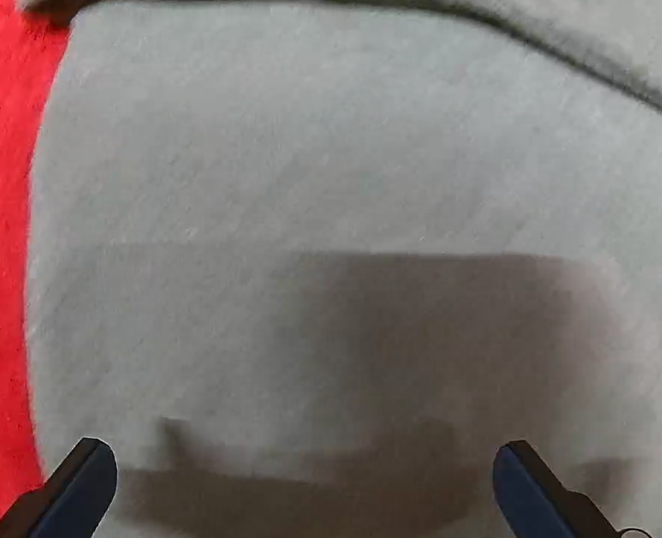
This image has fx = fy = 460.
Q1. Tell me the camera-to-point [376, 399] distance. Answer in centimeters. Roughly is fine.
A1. 14 centimetres.

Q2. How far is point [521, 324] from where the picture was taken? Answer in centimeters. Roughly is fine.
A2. 15 centimetres.

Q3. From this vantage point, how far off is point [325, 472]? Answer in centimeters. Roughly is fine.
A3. 14 centimetres.

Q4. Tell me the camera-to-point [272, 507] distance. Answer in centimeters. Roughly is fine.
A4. 14 centimetres.

